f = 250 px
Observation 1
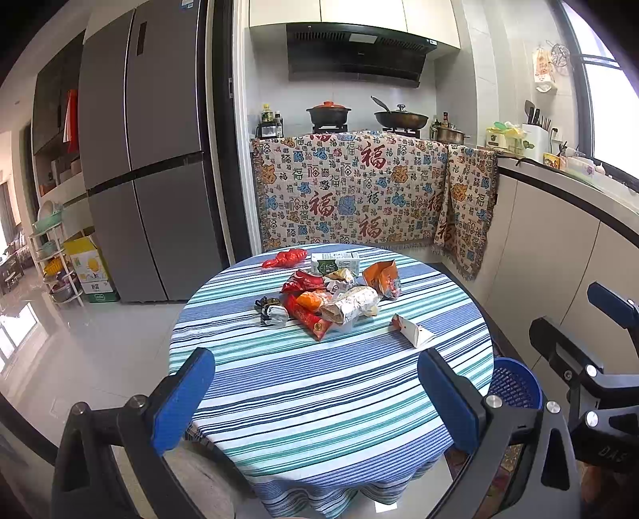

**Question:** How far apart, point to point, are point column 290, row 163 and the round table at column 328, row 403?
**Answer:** 98.2 centimetres

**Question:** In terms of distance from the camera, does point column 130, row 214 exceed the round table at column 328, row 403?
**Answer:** yes

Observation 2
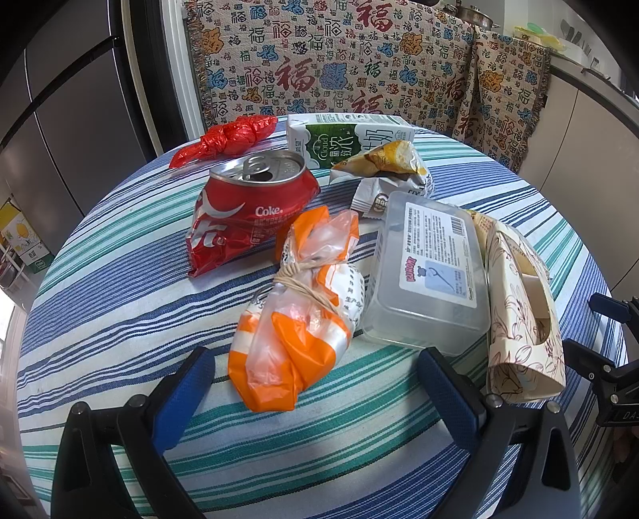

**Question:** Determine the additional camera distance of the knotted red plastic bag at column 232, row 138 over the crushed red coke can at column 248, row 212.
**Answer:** 11.4 centimetres

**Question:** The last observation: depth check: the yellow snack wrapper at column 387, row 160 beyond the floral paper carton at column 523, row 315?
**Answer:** yes

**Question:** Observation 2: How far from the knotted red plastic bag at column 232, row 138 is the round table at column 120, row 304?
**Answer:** 19.7 centimetres

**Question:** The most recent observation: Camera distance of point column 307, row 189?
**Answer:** 12.0 centimetres

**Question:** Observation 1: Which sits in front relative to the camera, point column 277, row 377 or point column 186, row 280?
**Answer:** point column 277, row 377

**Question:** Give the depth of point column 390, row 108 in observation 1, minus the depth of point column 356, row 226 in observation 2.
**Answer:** 124.2 centimetres

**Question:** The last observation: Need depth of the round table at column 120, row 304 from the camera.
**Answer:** 12.9 centimetres

